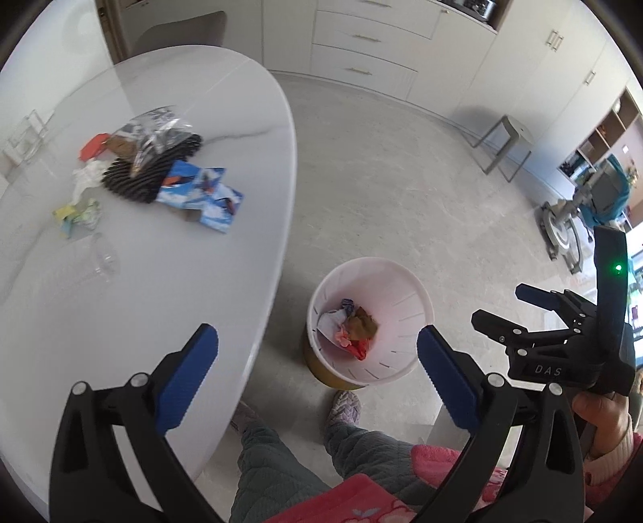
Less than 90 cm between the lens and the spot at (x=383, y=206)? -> Nope
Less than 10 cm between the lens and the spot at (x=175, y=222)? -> Nope
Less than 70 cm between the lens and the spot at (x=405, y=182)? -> Nope
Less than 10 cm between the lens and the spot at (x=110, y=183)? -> Nope
